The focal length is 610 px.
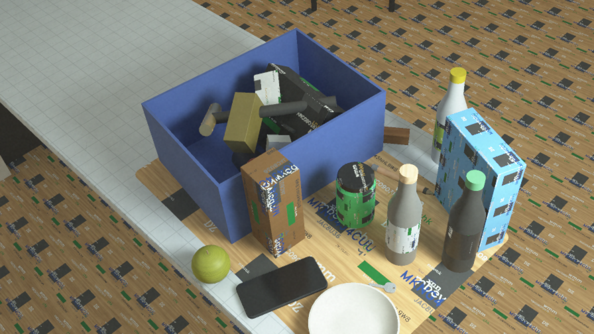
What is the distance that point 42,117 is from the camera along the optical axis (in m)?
1.511

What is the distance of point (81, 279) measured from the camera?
2.042 meters

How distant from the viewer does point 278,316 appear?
43.15 inches

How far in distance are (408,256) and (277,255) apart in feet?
0.812

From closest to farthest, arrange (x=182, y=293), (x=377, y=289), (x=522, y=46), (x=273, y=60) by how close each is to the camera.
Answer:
(x=377, y=289) < (x=273, y=60) < (x=182, y=293) < (x=522, y=46)

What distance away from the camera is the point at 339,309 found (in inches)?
42.97

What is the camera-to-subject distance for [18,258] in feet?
6.951

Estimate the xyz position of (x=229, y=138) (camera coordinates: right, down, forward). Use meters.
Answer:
(-0.134, -0.056, 1.215)

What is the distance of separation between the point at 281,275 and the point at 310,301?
7.5 centimetres

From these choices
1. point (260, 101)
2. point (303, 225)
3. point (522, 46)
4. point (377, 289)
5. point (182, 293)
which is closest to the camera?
point (377, 289)

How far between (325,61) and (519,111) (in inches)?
54.12

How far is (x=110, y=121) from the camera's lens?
1485 mm

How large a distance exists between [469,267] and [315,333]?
1.024 feet

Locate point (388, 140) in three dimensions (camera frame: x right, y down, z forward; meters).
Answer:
(0.204, -0.058, 1.369)

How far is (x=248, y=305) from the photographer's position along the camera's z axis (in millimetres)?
1106

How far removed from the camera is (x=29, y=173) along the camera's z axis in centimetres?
239.7

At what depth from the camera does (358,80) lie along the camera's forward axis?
1.292 metres

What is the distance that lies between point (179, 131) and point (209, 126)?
15.1 centimetres

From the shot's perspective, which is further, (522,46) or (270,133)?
(522,46)

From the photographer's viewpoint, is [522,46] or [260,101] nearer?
[260,101]

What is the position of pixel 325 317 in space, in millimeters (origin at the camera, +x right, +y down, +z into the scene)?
(49, 264, 1078)

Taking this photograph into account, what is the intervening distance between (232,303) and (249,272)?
73mm
